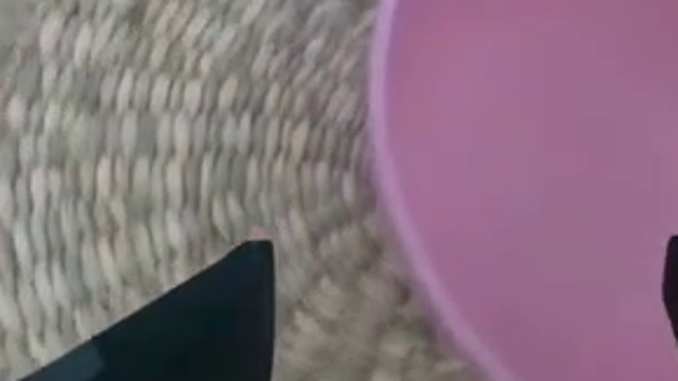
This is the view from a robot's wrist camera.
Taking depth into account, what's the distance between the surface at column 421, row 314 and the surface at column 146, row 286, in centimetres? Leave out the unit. 7
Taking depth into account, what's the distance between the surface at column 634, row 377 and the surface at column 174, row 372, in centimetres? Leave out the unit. 14
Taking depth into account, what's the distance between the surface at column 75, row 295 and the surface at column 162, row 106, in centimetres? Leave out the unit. 5
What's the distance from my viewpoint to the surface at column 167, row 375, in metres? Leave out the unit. 0.07
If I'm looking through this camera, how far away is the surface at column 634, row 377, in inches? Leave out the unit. 7
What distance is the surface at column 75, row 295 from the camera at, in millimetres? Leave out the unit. 197
